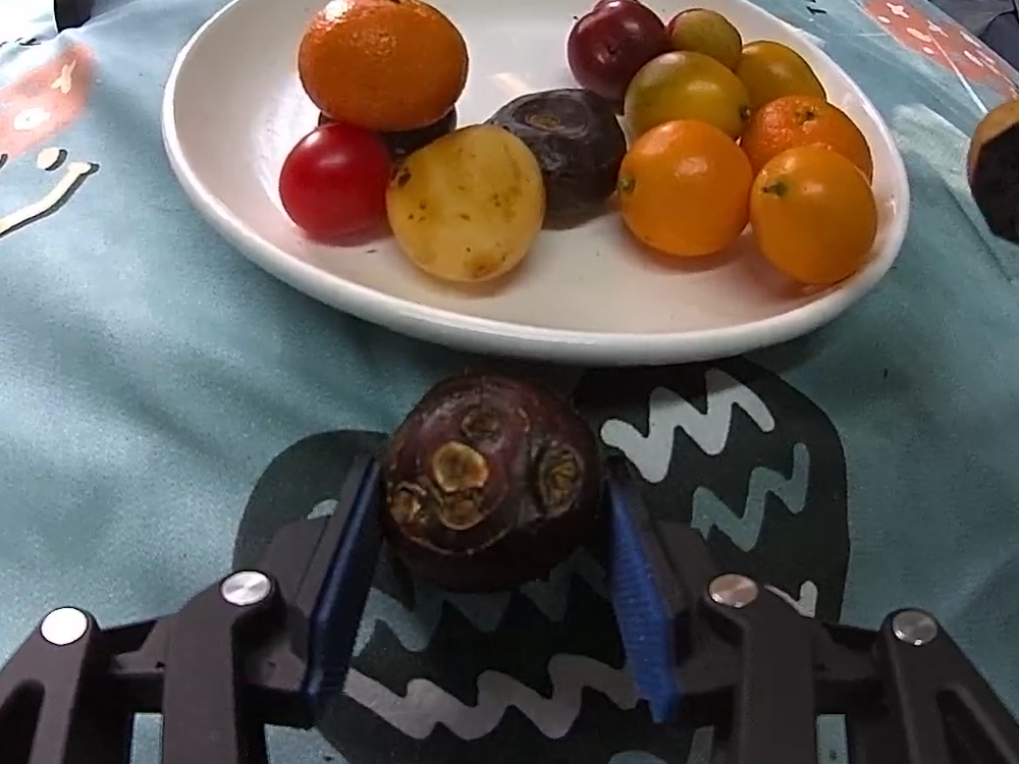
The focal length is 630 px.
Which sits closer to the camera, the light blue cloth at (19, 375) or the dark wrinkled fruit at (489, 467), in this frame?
dark wrinkled fruit
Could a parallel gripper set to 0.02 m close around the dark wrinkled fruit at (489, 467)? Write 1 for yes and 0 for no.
0
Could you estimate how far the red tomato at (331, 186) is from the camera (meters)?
0.153
